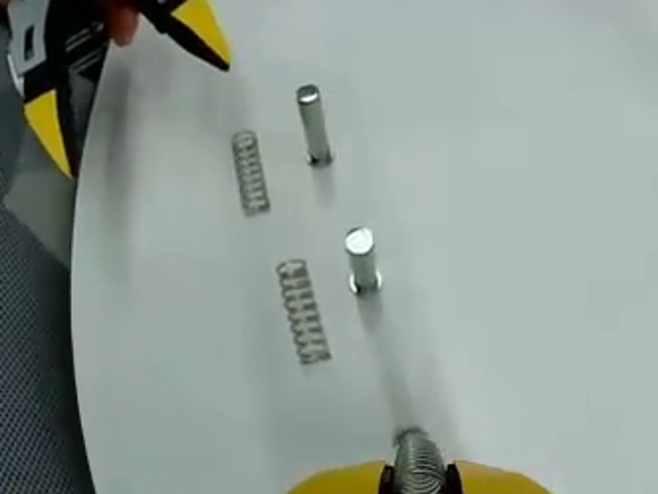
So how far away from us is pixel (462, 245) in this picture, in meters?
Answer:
The camera is 0.217 meters from pixel (462, 245).
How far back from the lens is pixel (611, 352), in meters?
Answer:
The depth is 0.182 meters.
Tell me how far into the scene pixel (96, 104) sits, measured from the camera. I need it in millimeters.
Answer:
311 millimeters.
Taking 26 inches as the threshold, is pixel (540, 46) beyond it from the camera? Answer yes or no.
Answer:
no
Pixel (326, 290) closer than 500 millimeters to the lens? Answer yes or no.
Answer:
yes
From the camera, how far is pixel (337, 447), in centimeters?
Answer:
I'd estimate 18.5 centimeters.
